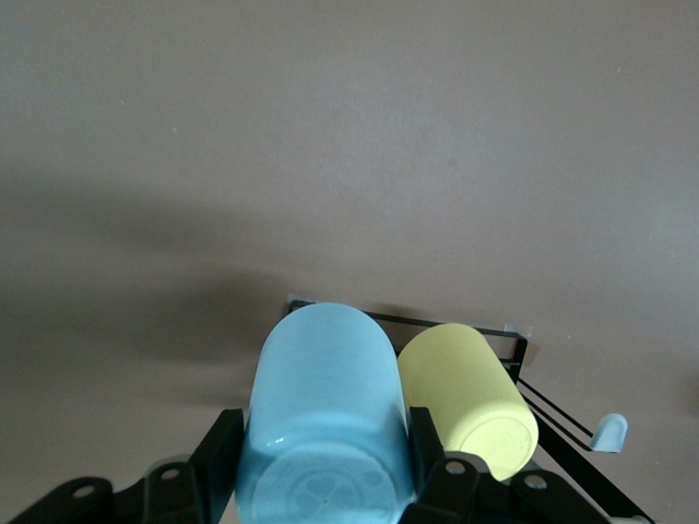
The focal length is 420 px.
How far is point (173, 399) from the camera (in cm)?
36.0
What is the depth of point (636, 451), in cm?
48.0
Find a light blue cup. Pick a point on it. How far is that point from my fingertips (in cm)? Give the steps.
Where the fingertips would meet: pixel (326, 426), depth ~ 16.4 cm
Light blue cup: pixel (326, 459), depth ~ 12.2 cm
Ahead = object depth - fingertip depth = 12.2 - 16.4 = -4.2 cm
Right of the fingertips ~ 0.3 cm
Down from the fingertips ~ -0.7 cm
Total distance = sqrt(ahead**2 + right**2 + down**2) = sqrt((-4.2)**2 + 0.3**2 + (-0.7)**2) = 4.3 cm
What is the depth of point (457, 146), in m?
0.362
